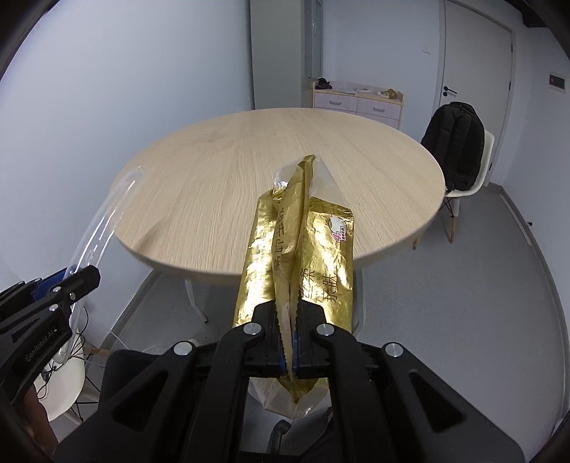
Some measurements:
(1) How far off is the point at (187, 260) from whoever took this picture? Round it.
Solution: 22 cm
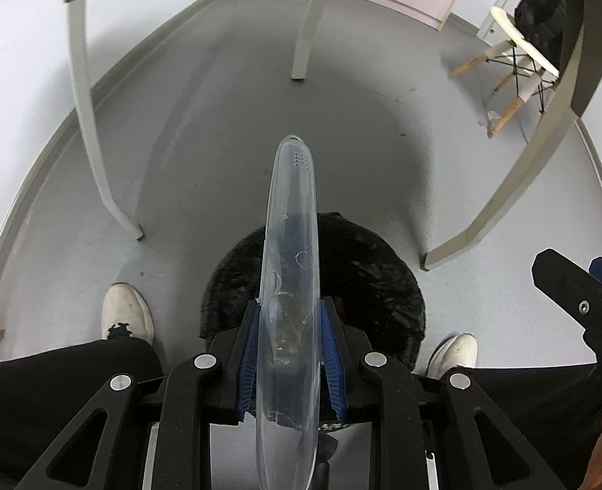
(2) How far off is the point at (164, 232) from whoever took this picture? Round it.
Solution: 56 cm
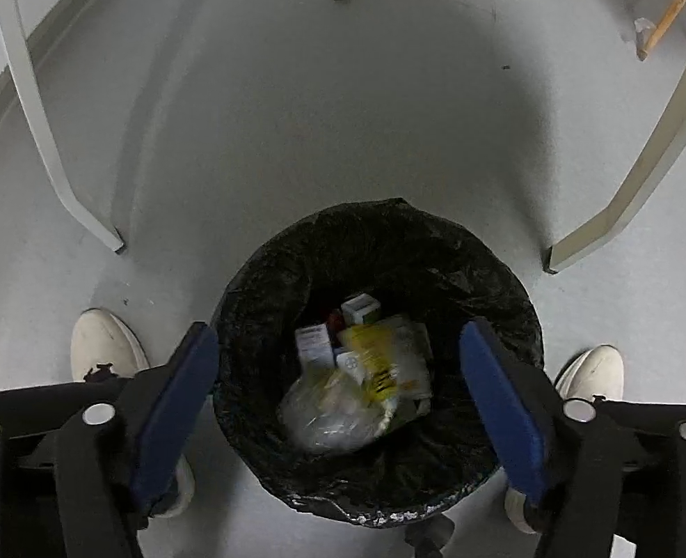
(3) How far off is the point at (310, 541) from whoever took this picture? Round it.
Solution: 50 cm
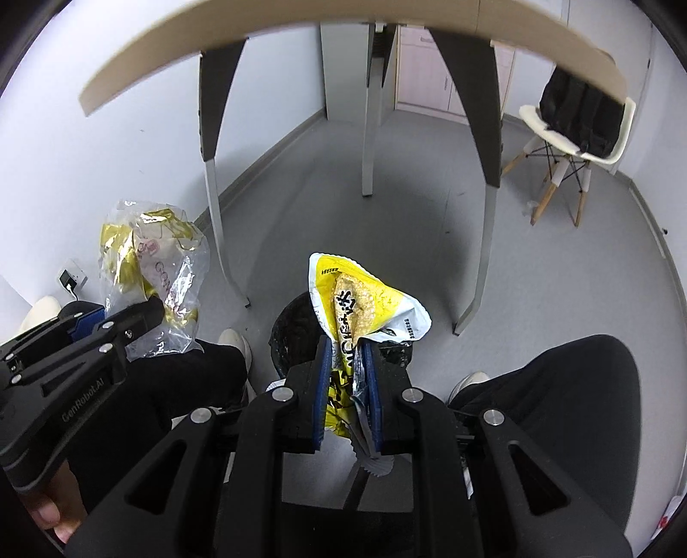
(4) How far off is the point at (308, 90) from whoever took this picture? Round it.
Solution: 133 cm
